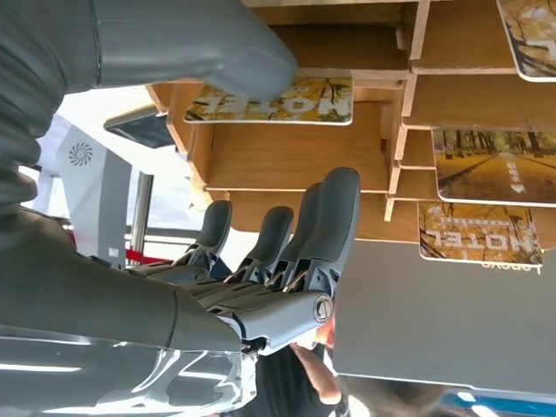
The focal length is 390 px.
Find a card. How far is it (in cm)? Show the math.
Position in the image: (315, 103)
Endpoints: (196, 99), (353, 101)
Apparent span = √((353 - 196)² + (101 - 99)²) = 157 px
Physical span ≈ 5.8 cm
Distance = focal length · physical span / apparent span = 390 · 5.8 / 157 = 14.4 cm
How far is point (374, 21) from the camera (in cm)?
18.1
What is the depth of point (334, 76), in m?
0.151
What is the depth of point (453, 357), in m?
0.413
